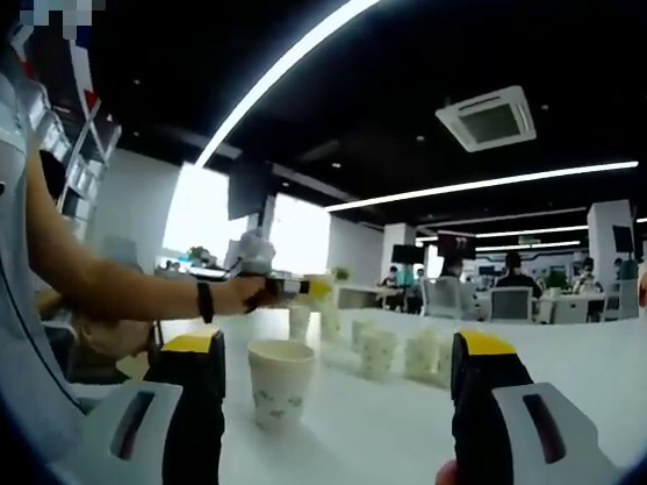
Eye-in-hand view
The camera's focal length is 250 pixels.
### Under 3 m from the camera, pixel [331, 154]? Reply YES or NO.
NO

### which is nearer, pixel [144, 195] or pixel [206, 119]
pixel [206, 119]

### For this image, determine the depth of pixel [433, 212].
5.68 m

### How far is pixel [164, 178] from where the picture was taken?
4.19 m

